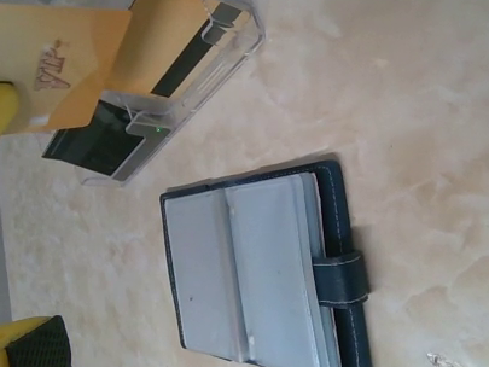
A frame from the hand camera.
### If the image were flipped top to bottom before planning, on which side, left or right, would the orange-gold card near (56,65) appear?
Left.

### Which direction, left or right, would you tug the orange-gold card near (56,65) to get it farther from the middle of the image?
Left.

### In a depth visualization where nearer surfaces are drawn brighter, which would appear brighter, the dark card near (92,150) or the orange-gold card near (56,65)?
The orange-gold card.

